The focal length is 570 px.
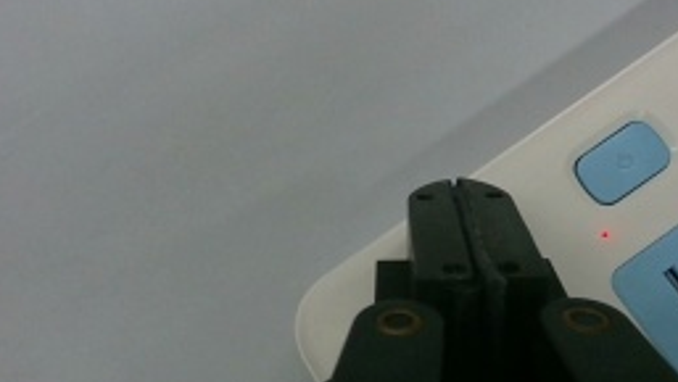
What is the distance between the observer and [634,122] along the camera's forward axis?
4.27 inches

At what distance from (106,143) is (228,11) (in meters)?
0.05

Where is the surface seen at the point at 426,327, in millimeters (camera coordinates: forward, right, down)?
(70, 11, 17)

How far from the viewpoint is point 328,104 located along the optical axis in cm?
15.7

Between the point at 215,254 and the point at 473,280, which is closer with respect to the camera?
the point at 473,280

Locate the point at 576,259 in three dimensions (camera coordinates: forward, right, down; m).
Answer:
(0.106, 0.046, 0.013)

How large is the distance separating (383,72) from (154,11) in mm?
72

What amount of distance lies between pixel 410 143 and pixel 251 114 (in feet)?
0.15

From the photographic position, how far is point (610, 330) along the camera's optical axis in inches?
2.59

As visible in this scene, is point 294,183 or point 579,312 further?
point 294,183

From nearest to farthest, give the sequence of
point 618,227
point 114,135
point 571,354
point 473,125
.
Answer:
point 571,354
point 618,227
point 473,125
point 114,135

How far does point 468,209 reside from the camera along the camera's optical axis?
91mm

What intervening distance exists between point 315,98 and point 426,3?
4.1 centimetres

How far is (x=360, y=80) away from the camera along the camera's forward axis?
15.6 centimetres

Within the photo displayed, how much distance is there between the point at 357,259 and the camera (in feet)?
0.38

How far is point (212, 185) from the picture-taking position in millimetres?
159

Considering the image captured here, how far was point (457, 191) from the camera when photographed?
0.326 feet

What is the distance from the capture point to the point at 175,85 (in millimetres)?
168

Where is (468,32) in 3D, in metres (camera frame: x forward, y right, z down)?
(0.152, 0.035, -0.043)

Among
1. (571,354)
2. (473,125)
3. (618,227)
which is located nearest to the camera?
(571,354)

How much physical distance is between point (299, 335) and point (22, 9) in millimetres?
139

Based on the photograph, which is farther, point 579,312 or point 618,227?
point 618,227

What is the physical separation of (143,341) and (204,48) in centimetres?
8.1
